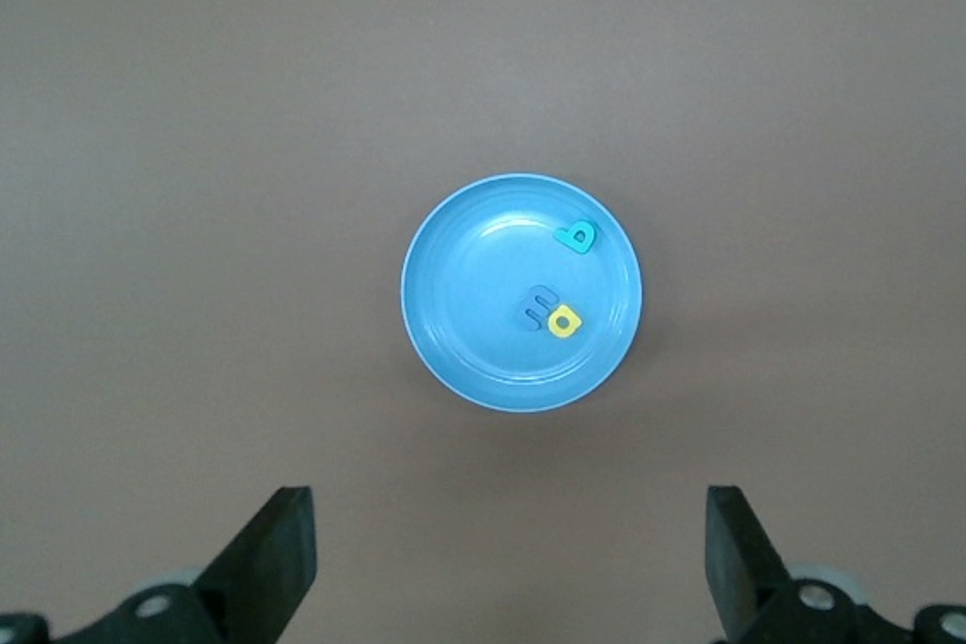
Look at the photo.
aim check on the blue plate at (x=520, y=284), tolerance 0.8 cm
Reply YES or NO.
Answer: NO
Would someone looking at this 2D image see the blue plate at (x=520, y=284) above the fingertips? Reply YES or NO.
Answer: YES
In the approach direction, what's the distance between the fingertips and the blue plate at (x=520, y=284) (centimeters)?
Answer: 40.1
